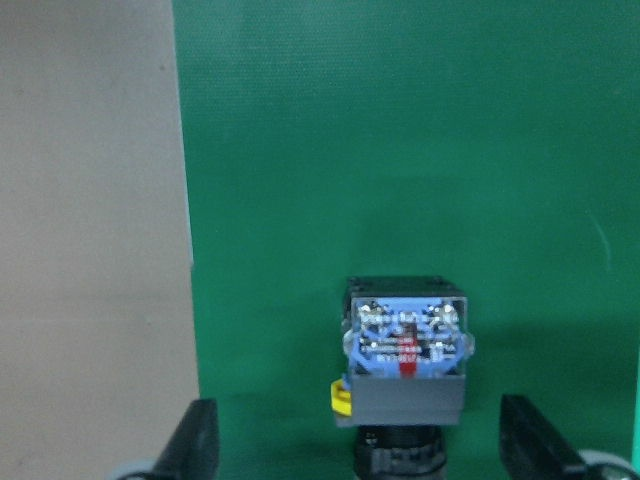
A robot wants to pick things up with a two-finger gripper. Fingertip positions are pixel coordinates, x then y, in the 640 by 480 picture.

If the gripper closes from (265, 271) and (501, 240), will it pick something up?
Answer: No

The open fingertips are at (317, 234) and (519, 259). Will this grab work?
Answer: No

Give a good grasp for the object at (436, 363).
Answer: [[303, 344], [499, 368]]

